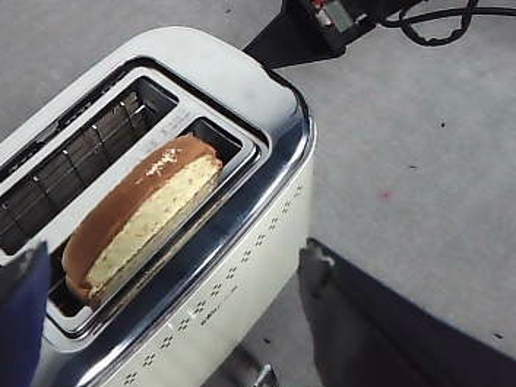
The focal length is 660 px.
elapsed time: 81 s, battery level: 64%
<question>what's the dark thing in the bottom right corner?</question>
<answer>one of the gripper's fingers</answer>
<question>Distance the end effector must still advance to draw level with the slice at (x=141, y=216)?</question>
<answer>Only counting the approach direction, the slice at (x=141, y=216) is forward of the fingertip plane by 178mm.</answer>
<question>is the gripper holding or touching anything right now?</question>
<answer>no, the gripper's jaws are open and not holding anything.</answer>
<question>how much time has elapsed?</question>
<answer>81 seconds</answer>
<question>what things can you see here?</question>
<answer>a toaster, a piece of bread, gripper fingers, a black device with a cable, a grey surface</answer>
